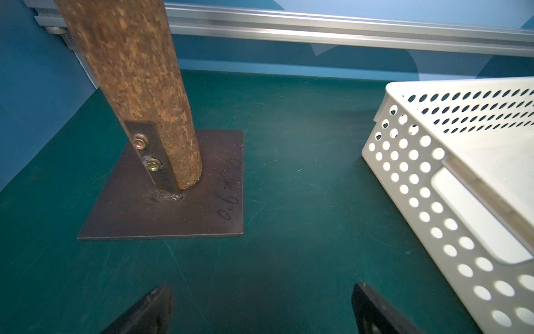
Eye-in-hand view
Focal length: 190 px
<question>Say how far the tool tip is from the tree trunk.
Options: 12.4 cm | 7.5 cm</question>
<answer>12.4 cm</answer>
